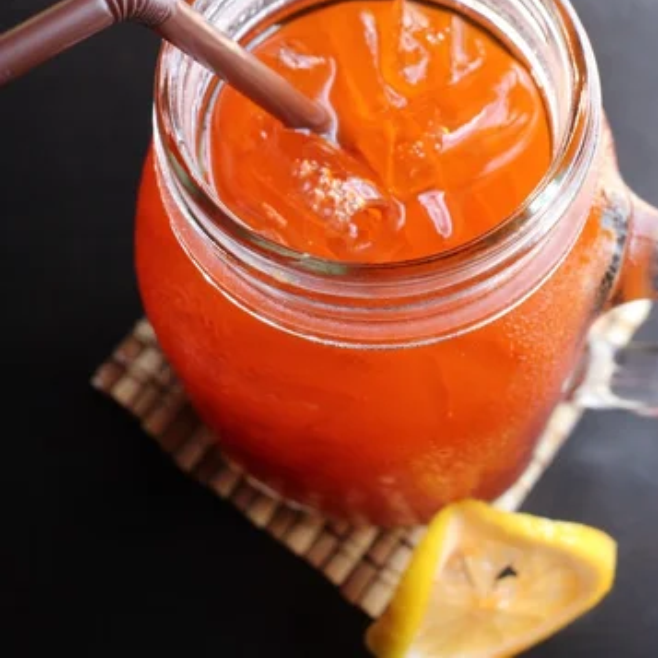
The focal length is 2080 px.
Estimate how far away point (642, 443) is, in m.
0.436
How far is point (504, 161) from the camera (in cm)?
37.8
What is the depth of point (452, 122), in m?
0.386
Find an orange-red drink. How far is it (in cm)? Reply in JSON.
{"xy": [375, 236], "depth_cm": 37.2}
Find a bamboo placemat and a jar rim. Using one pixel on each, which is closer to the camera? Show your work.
Bamboo placemat: pixel (292, 526), depth ≈ 42.3 cm
Jar rim: pixel (470, 249), depth ≈ 34.0 cm
Depths: 34.0 < 42.3
Answer: jar rim
